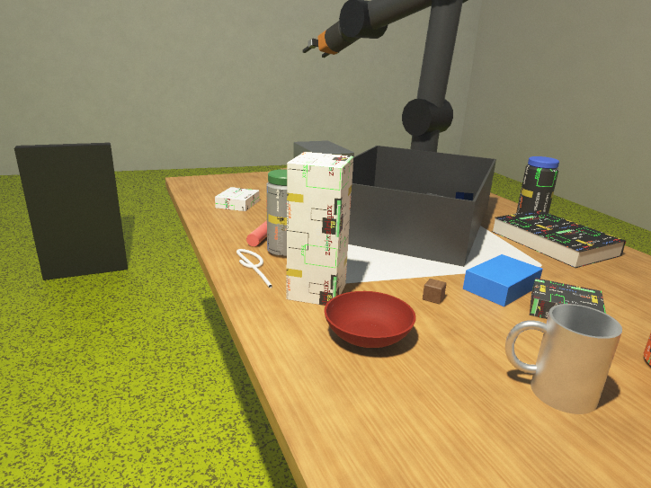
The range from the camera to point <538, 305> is twenty-seven inches.
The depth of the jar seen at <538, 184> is forty-two inches.
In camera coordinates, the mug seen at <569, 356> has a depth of nineteen inches.
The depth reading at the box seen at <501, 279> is twenty-eight inches.
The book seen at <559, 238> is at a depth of thirty-six inches.
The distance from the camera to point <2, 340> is sixty-eight inches.
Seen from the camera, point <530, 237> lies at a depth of thirty-seven inches.
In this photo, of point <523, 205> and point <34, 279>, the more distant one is point <34, 279>.
